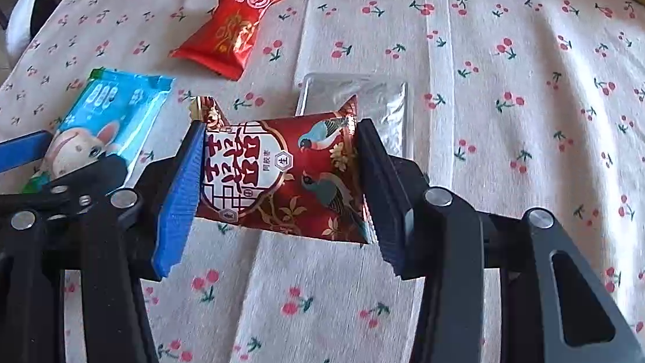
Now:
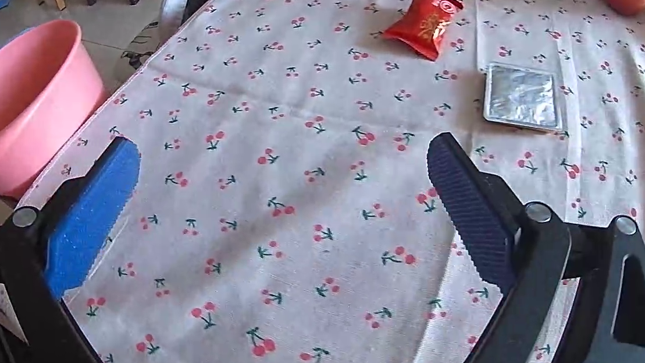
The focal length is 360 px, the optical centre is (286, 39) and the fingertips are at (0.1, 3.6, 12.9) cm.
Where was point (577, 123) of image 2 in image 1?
[449, 155]
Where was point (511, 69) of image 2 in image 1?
[340, 80]
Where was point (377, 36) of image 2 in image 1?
[174, 55]
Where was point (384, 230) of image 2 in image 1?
[158, 319]
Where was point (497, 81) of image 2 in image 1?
[313, 107]
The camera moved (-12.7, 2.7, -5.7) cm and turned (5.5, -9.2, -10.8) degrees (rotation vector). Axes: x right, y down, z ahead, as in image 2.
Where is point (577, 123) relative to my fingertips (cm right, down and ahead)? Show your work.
Same point in image 1: (449, 155)
Lens distortion: too large to triangulate
Estimated depth: about 19.9 cm
Right of the camera: about 22.0 cm
Down from the camera: about 6.4 cm
Offset = (right, down, depth) - fingertips = (22.0, 6.4, 19.9) - (0.1, 3.6, 12.9) = (21.9, 2.8, 7.0) cm
If I closed now, would that point be between the fingertips? no
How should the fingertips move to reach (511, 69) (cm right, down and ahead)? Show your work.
Same point in image 1: (340, 80)
Lens distortion: too large to triangulate
Estimated depth: about 24.8 cm
Right of the camera: about 18.1 cm
Down from the camera: about 2.4 cm
Offset = (right, down, depth) - fingertips = (18.1, 2.4, 24.8) - (0.1, 3.6, 12.9) = (18.0, -1.2, 11.9) cm
If I closed now, would that point be between the fingertips? no
